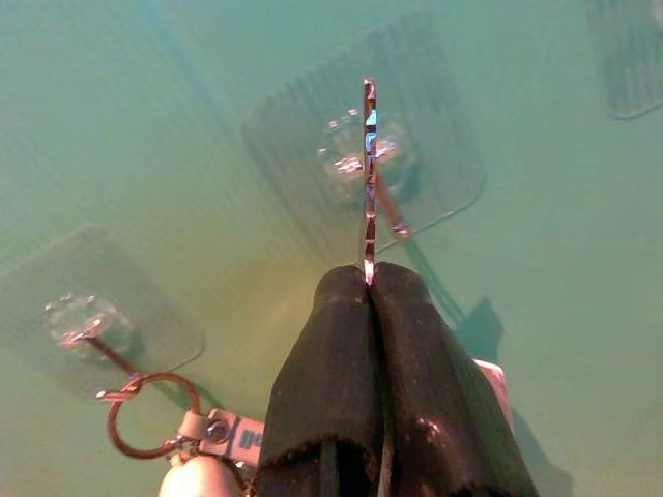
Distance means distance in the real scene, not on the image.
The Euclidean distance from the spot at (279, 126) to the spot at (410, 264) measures 5.9 cm.
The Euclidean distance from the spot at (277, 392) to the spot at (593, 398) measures 16.9 cm.
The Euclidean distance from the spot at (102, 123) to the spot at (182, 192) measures 2.5 cm.
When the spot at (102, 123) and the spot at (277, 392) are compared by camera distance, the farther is the spot at (102, 123).
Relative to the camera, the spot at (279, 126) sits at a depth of 10.8 cm.
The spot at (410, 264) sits 13.4 cm from the camera.
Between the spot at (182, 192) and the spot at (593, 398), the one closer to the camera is the spot at (182, 192).
